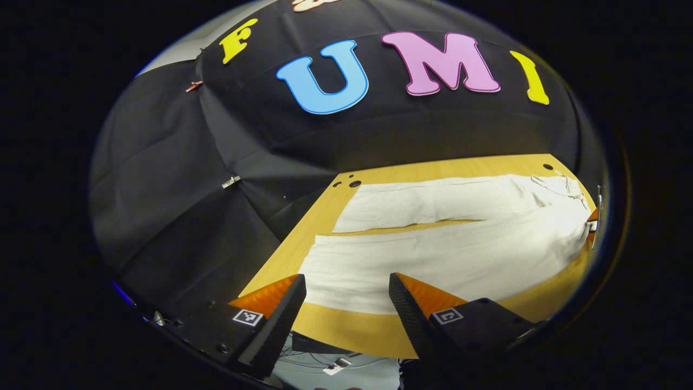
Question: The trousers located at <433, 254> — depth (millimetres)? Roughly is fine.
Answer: Close to 325 mm.

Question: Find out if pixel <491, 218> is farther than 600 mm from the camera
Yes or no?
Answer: no

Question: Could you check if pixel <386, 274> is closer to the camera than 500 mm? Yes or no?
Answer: yes

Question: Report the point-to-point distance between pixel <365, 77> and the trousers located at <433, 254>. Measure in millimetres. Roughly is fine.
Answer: It comes to 614 mm.

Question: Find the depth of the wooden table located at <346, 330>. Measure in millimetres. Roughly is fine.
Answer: It's about 234 mm away.

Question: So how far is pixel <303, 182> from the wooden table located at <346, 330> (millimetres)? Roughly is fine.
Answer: Around 783 mm.

